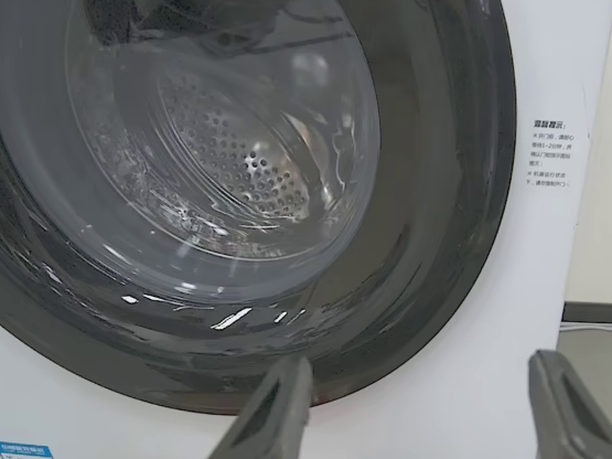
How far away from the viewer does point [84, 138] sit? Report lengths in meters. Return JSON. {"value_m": 0.498}
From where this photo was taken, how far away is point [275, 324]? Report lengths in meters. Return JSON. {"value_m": 0.483}
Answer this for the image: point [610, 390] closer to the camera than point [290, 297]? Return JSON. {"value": false}
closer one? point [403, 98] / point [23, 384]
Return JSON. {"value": "point [403, 98]"}
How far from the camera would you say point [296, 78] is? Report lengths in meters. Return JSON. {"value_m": 0.435}
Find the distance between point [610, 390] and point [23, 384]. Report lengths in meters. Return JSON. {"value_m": 0.767}
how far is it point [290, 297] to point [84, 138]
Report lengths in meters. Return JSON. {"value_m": 0.216}
